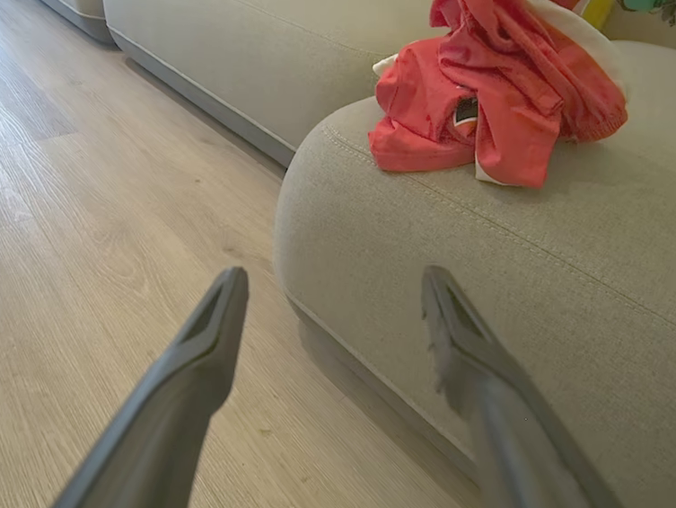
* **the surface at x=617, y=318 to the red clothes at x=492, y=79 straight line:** 206 millimeters
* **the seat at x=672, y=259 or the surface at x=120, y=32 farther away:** the surface at x=120, y=32
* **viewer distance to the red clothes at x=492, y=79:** 350 millimeters
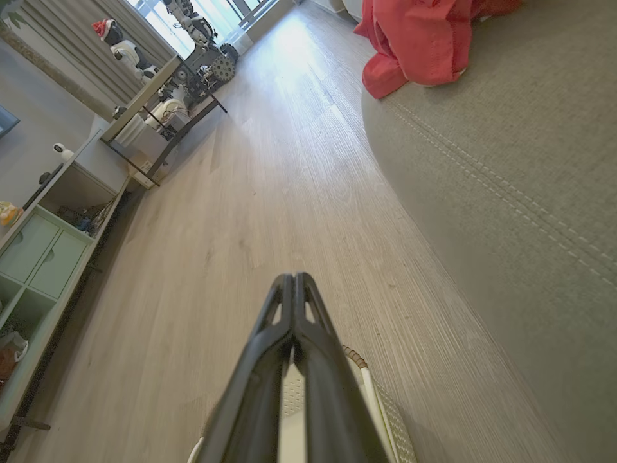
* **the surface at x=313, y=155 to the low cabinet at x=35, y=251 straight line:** 1392 millimeters
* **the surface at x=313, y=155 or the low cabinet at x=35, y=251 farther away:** the low cabinet at x=35, y=251
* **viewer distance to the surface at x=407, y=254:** 640 millimeters
